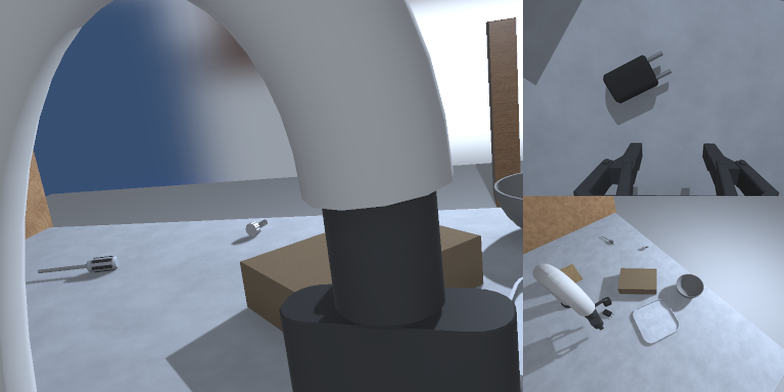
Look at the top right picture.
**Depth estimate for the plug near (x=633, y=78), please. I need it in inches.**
Roughly 5.7 inches from the viewpoint.

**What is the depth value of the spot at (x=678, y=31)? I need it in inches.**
Approximately 5.7 inches.

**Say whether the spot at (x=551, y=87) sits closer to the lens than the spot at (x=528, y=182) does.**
Yes

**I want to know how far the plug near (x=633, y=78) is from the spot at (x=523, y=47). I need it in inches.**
About 4.5 inches apart.

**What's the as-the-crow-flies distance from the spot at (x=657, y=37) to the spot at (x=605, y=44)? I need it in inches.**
Estimated: 2.0 inches.

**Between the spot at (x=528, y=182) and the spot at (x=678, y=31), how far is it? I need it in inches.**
Estimated: 10.3 inches.

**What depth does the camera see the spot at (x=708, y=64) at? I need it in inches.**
About 5.9 inches from the camera.

